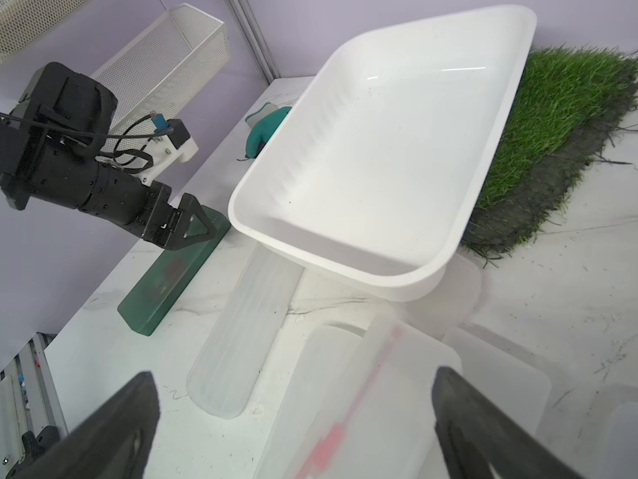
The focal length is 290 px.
Question: How far left/right must the TCP travel to sit in line with the green case @ (143, 309)? Round it.
Answer: 21 cm left.

